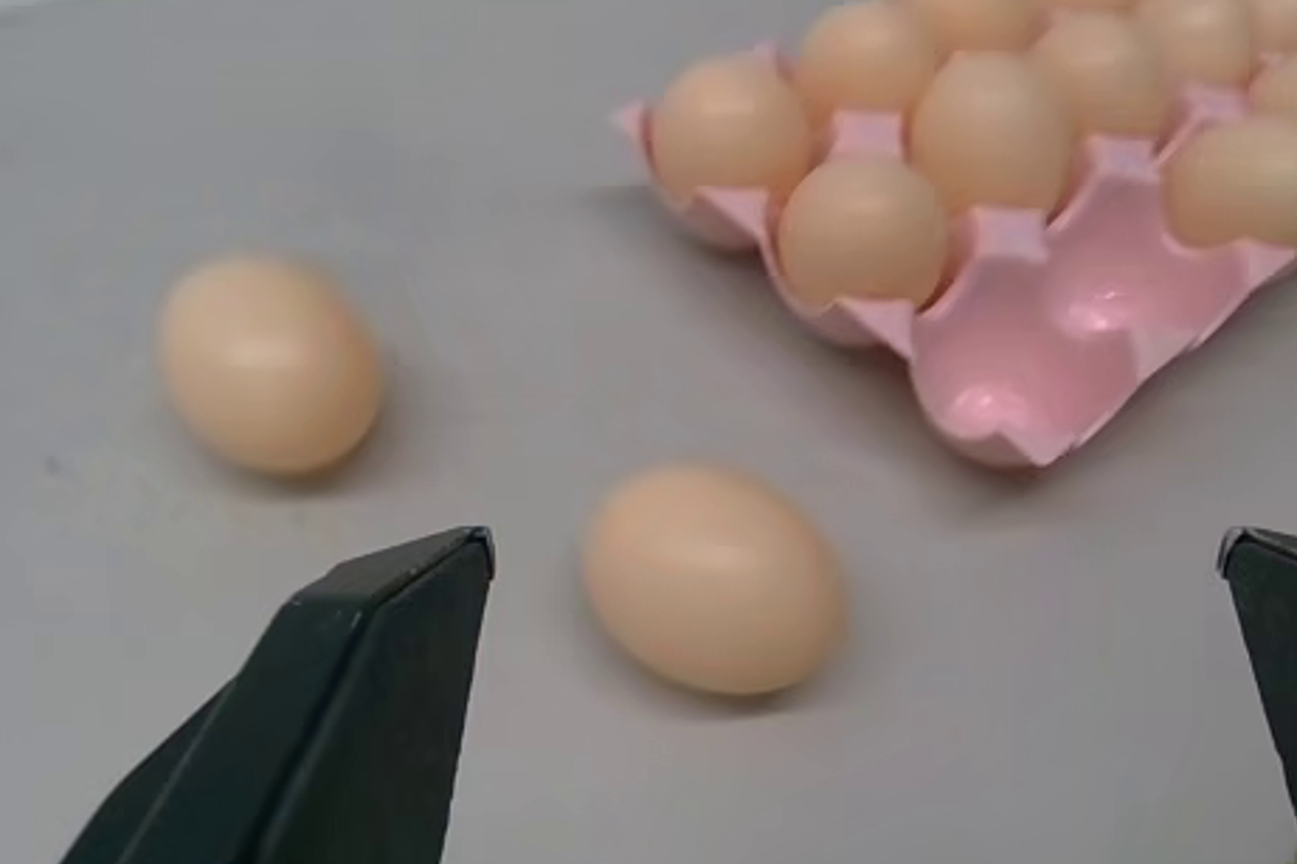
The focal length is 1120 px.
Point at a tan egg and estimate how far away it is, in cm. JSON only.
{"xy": [727, 128], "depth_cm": 24.6}
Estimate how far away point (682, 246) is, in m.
0.278
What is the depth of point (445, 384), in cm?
23.7
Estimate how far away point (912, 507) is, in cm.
23.6
